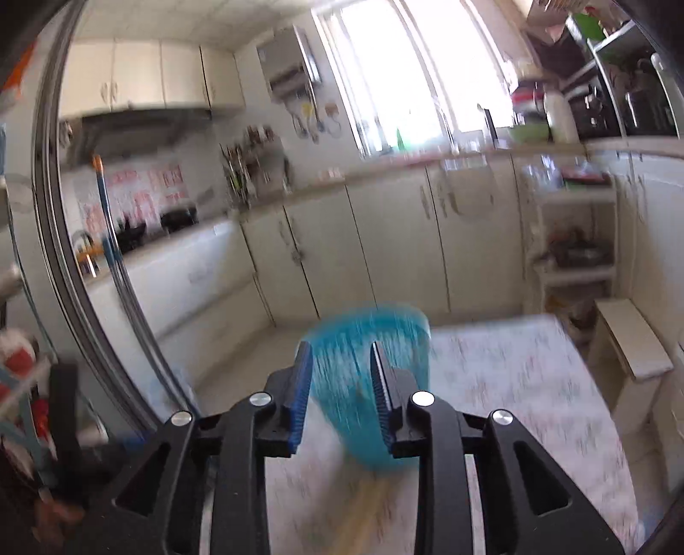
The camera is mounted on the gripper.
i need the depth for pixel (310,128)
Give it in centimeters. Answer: Maybe 157.6 cm.
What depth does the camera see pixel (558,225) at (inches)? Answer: Approximately 30.0 in.
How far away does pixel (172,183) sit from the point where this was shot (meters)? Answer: Looks like 1.542 m.
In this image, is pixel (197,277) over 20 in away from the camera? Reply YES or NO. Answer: YES
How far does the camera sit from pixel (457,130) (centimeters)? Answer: Around 129.0 cm.
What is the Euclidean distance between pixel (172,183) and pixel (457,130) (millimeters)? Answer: Just about 1990 mm.
